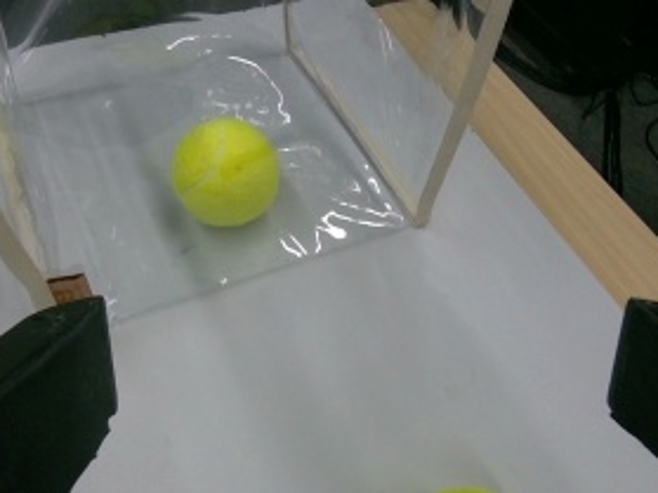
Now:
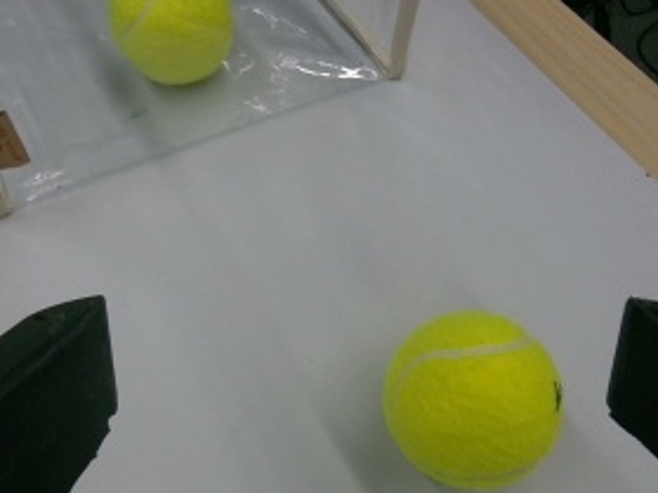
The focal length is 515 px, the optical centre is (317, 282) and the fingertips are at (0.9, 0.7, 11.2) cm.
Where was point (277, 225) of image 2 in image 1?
[305, 370]
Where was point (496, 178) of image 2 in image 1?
[506, 333]
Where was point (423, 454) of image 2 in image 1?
out of view
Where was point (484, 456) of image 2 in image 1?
out of view
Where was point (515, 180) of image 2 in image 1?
[523, 337]
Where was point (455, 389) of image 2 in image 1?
out of view
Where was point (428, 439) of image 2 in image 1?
out of view
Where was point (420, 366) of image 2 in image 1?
out of view
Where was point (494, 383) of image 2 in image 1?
out of view
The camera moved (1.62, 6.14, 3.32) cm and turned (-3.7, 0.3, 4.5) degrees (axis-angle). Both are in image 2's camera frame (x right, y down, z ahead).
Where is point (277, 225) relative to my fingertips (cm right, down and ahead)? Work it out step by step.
Same point in image 1: (305, 370)
Lens distortion: small
Without the rotation = (305, 370) rotated by (3.7, -0.3, -4.5) degrees = (308, 337)
Shift in y = 337 - 225 = 112 px
Pixels from centre = 337 - 282 = 55 px
Depth = (focal length * move down - pixels from centre * move ahead) / shift = (515 * 6.14 - 55 * 3.32) / 112 = (3162.1 - 182.6) / 112 = 2979.5 / 112 = 26.6 cm
Right of the camera = (x - centre x) * depth / focal length = (277 - 317) * 26.6 / 515 = -2.1 cm
Down from the camera = (y - centre y) * depth / focal length = (225 - 282) * 26.6 / 515 = -2.9 cm
From the fingertips = (right, down, depth) - fingertips = (-2.1, -2.9, 26.6) - (0.9, 0.7, 11.2) = (-3.0, -3.6, 15.4) cm
Is that point where the fingertips would close? no
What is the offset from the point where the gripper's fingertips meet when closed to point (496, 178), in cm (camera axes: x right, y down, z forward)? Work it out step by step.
Same point in image 1: (506, 333)
Lens distortion: small
Without the rotation = (506, 333) rotated by (3.7, -0.3, -4.5) degrees = (504, 285)
Shift in y = 285 - 178 = 107 px
Pixels from centre = 285 - 282 = 3 px
Depth = (focal length * move down - pixels from centre * move ahead) / shift = (515 * 6.14 - 3 * 3.32) / 107 = (3162.1 - 9.96) / 107 = 3152.14 / 107 = 29.5 cm
Right of the camera = (x - centre x) * depth / focal length = (496 - 317) * 29.5 / 515 = 10.3 cm
Down from the camera = (y - centre y) * depth / focal length = (178 - 282) * 29.5 / 515 = -6.0 cm
From the fingertips = (right, down, depth) - fingertips = (10.3, -6.0, 29.5) - (0.9, 0.7, 11.2) = (9.4, -6.7, 18.3) cm
Is that point where the fingertips would close? no
